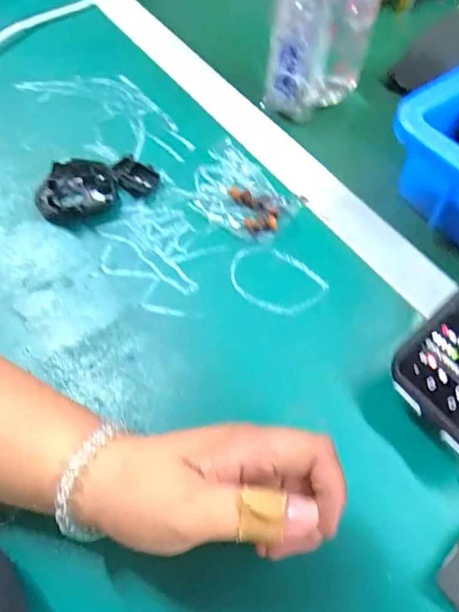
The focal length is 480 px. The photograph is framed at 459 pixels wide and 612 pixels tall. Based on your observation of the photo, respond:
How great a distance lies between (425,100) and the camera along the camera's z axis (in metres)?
0.339

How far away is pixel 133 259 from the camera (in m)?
0.363

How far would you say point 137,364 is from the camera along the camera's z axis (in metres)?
0.322

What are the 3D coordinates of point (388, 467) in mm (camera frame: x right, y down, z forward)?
(96, 97, 288)

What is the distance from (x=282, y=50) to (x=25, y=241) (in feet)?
0.877

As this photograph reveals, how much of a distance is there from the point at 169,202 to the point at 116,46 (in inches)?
8.65

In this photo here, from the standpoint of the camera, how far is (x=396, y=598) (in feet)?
0.838

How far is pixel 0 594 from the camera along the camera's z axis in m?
0.224

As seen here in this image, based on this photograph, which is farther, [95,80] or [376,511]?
[95,80]

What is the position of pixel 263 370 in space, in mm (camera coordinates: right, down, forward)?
(23, 43, 318)

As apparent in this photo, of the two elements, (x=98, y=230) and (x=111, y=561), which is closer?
(x=111, y=561)

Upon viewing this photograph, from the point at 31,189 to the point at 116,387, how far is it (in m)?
0.192

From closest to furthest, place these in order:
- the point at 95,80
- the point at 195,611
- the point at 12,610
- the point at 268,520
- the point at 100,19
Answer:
the point at 268,520 < the point at 12,610 < the point at 195,611 < the point at 95,80 < the point at 100,19

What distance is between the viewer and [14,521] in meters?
0.275

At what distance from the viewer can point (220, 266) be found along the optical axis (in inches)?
14.02

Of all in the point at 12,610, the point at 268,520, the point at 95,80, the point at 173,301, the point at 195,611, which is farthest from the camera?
the point at 95,80

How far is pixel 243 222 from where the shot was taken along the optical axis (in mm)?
371

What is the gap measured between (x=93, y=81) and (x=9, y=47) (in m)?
0.117

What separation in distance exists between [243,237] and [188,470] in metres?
0.197

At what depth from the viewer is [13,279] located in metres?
0.351

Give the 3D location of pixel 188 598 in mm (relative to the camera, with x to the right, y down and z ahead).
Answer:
(-22, 154, 257)

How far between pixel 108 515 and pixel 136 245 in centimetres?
20.8

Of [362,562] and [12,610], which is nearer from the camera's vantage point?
[12,610]
